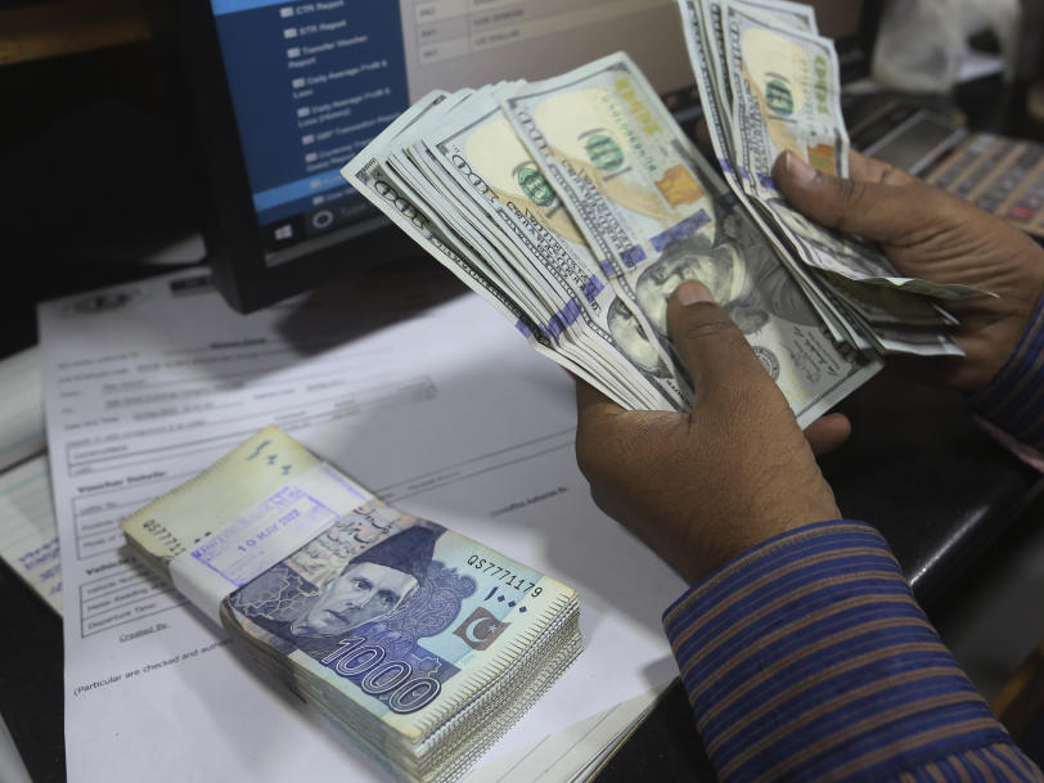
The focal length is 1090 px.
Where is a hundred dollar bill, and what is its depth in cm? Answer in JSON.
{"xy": [674, 223], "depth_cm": 39.2}
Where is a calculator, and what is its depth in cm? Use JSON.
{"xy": [1022, 178], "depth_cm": 55.1}
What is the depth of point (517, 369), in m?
0.430
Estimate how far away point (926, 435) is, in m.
0.401
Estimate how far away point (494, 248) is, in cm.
33.9
